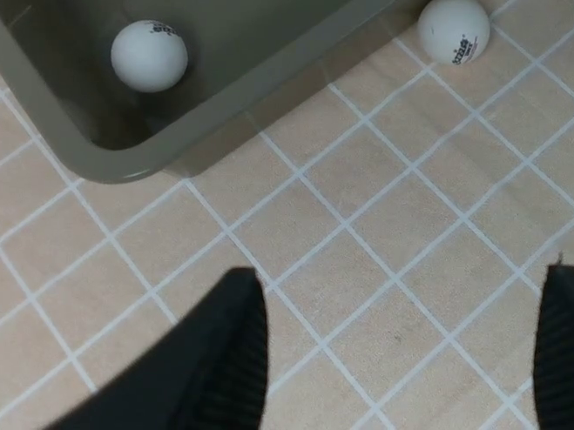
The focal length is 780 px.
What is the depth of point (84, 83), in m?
0.429
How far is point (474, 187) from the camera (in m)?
0.417
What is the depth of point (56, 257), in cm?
41.3
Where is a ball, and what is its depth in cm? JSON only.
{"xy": [455, 28], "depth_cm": 41.9}
